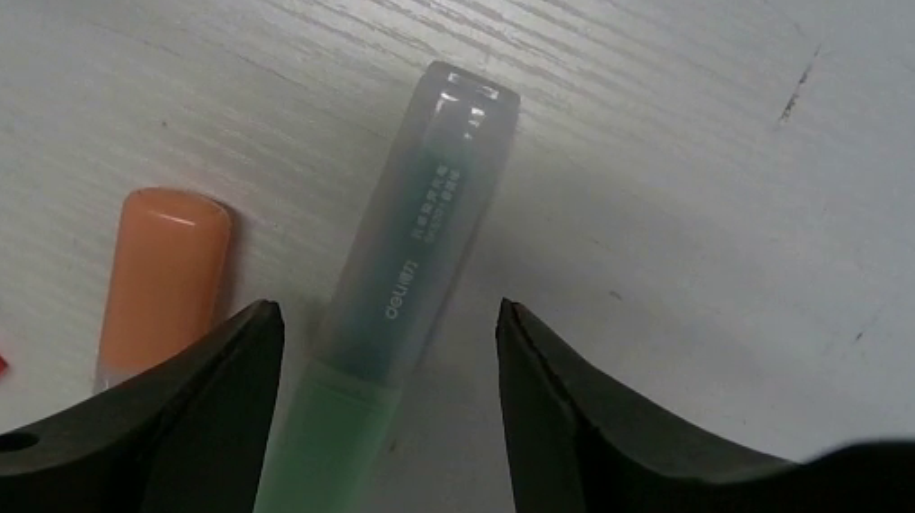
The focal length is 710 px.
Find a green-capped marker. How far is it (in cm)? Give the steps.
Pixel: (384, 341)
Opposite edges: (338, 288), (436, 327)
Size in pixels = sqrt((436 - 338)^2 + (327 - 288)^2) = 105 px
Real size: about 2.6 cm
Depth = focal length * real size / size in pixels = 710 * 2.6 / 105 = 17.6 cm
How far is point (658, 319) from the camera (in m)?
0.173
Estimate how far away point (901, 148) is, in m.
0.165
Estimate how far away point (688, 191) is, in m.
0.167
